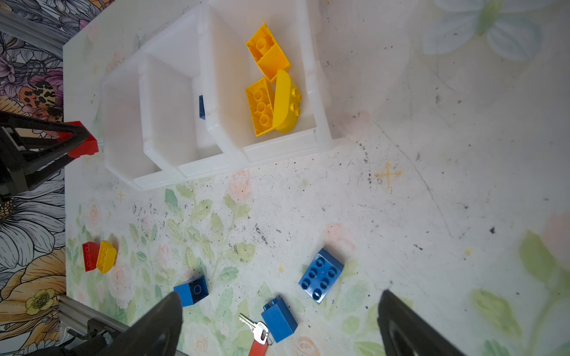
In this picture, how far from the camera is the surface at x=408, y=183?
20.8 centimetres.
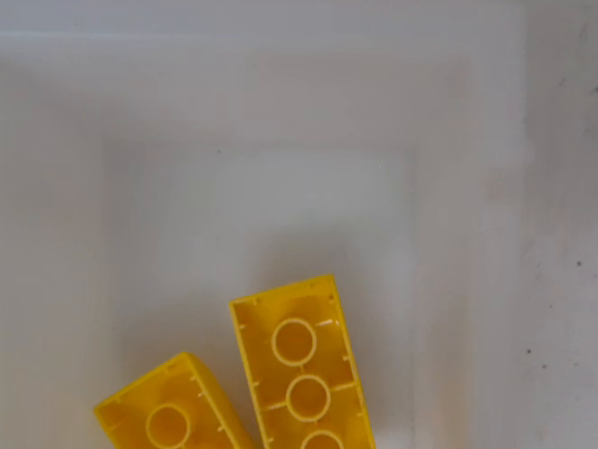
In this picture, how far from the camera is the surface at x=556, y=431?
19.3 centimetres.
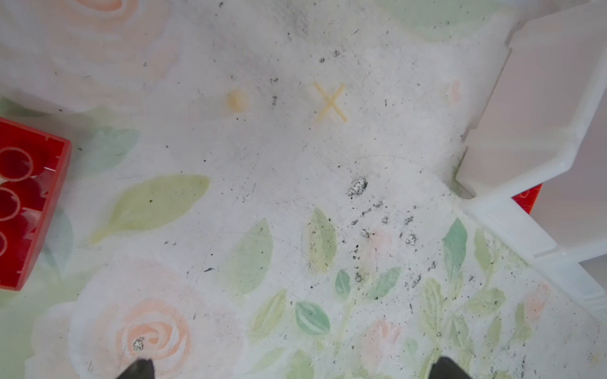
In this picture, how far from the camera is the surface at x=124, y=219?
16.4 centimetres.
